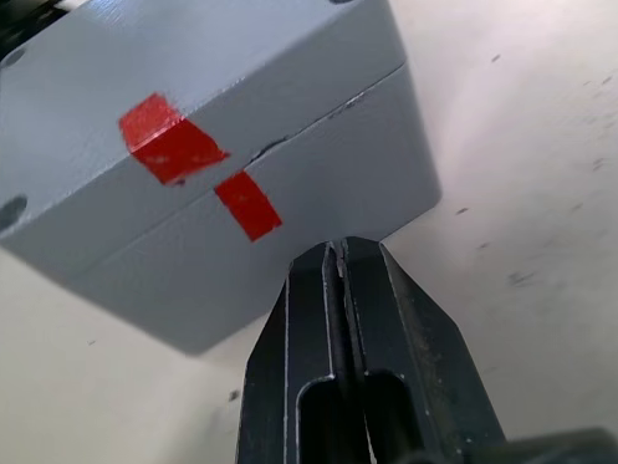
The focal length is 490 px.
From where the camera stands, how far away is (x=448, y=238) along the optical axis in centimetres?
10.7

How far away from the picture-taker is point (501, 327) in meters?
0.093

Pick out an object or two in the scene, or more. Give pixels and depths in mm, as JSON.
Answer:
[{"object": "lid", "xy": [187, 55], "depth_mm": 78}]

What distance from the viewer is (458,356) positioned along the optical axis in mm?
67

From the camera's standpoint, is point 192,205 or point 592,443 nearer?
point 592,443

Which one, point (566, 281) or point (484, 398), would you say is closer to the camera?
point (484, 398)

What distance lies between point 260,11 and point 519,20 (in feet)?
0.301

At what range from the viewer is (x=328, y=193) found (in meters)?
0.091

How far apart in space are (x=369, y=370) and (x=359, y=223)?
0.045 meters

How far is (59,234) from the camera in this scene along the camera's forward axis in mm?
75

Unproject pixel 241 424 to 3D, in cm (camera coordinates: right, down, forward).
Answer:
(-0.8, 2.4, 6.1)

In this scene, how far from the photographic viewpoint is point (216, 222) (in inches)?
3.41

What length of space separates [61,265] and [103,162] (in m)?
0.021

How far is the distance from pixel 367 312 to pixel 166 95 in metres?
0.045

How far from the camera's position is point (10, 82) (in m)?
0.103

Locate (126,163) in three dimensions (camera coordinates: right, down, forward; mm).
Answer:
(-27, -10, 72)

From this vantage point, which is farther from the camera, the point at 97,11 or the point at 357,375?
the point at 97,11

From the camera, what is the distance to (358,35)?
74 mm
